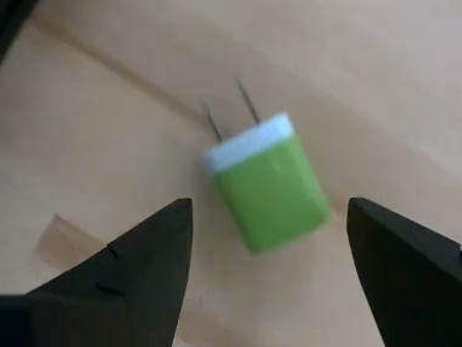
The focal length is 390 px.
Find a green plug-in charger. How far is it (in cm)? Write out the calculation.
Location: (268, 190)
Edge pixels: (213, 183), (301, 143)
Apparent size = √((301 − 213)² + (183 − 143)²) = 97 px
Physical size ≈ 2.7 cm
Distance = focal length × physical size ÷ apparent size = 390 × 2.7 ÷ 97 = 10.9 cm
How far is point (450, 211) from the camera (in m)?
0.14
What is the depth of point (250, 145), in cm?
10.8
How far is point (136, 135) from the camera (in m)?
0.14
